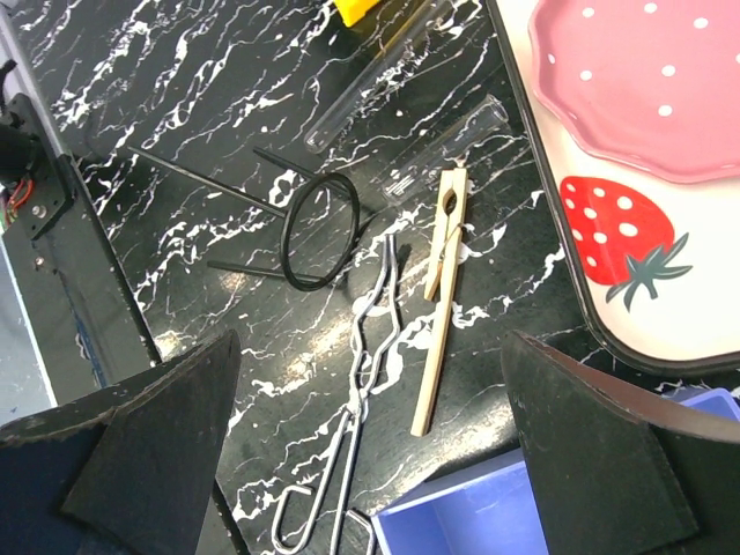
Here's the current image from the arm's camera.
the point at column 613, row 185 distance from lens - 10.8 in
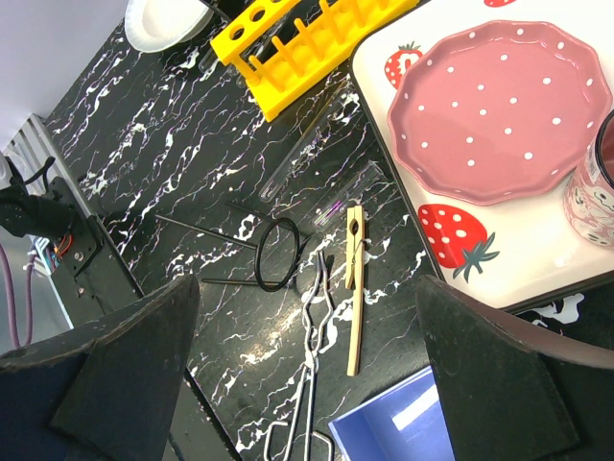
the point at column 375, row 235 distance from lens - 16.2 in
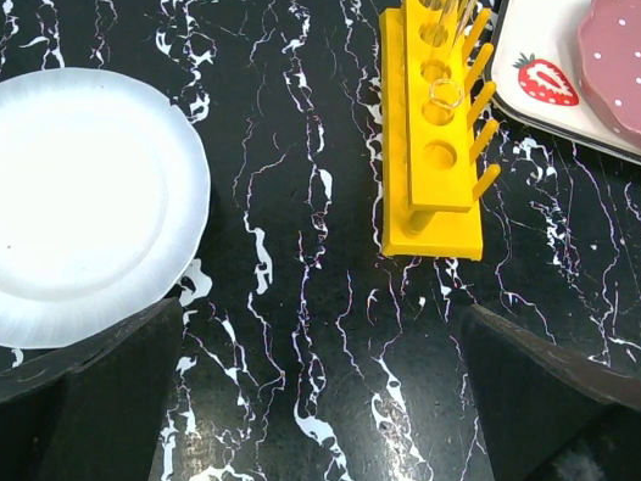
the point at column 620, row 68 distance from lens - 16.9 in
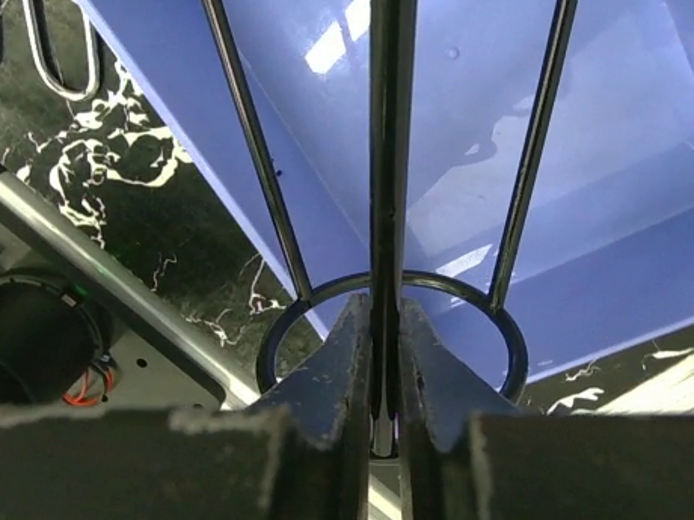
the point at column 88, row 320 distance from lens - 12.5 in
